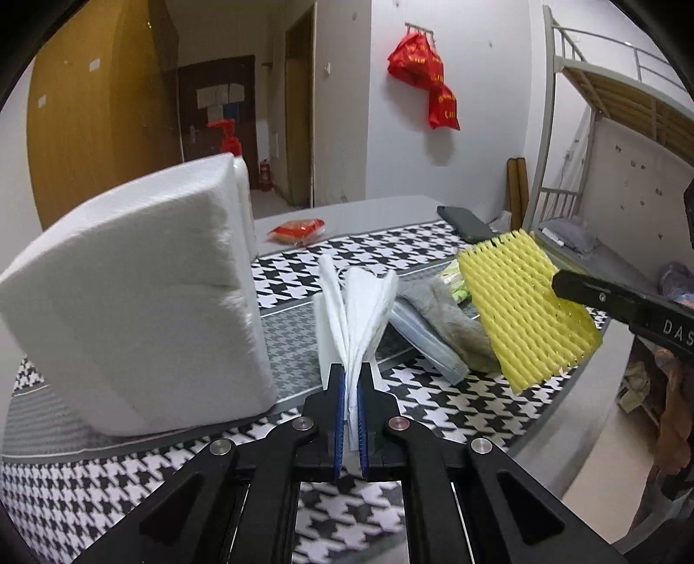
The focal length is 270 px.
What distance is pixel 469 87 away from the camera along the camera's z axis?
1.174m

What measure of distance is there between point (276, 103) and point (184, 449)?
3348 millimetres

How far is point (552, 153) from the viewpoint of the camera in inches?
57.16

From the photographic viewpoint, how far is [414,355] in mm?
232

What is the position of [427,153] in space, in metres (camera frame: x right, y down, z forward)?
(0.467, -0.887, 1.374)

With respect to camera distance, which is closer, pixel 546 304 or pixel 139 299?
pixel 139 299

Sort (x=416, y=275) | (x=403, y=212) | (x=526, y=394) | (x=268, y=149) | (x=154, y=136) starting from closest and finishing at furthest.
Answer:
1. (x=526, y=394)
2. (x=416, y=275)
3. (x=403, y=212)
4. (x=154, y=136)
5. (x=268, y=149)

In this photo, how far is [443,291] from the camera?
248 mm

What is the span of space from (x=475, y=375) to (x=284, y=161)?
9.753ft

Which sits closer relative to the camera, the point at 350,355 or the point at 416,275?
the point at 350,355

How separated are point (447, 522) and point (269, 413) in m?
0.171

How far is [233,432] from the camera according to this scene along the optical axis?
0.168 m

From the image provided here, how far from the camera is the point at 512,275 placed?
167 millimetres

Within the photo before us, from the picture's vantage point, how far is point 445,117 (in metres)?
1.172

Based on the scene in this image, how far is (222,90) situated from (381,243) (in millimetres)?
3707

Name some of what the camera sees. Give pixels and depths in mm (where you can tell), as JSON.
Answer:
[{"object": "folded white foam sheet", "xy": [356, 304]}, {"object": "large white foam block", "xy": [143, 304], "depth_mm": 97}]

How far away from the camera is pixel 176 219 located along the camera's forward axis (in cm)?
8.5

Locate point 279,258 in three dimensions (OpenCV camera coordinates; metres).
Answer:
(-0.099, -0.062, 0.364)
